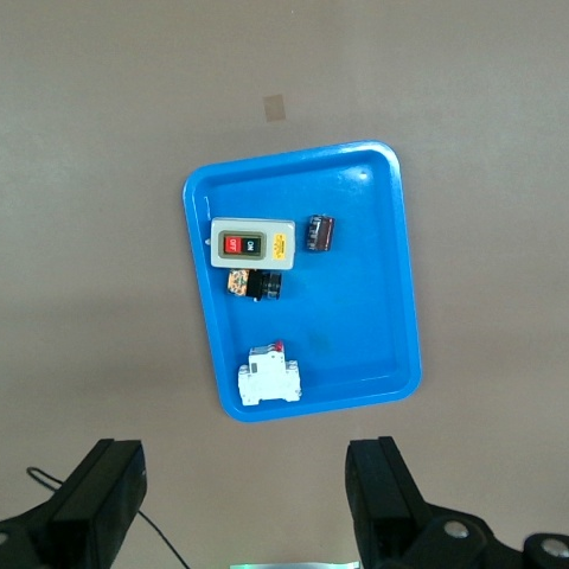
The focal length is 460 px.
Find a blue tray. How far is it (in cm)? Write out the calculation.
Position in the image: (344, 313)
Endpoints: (286, 152), (326, 410)
Apparent span = sqrt((326 - 286)^2 + (410 - 152)^2) = 261 px
Real span: about 33.1 cm
Depth = focal length * real span / apparent span = 460 * 33.1 / 261 = 58.3 cm
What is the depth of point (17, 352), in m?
0.621
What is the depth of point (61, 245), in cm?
59.5
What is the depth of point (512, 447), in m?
0.648
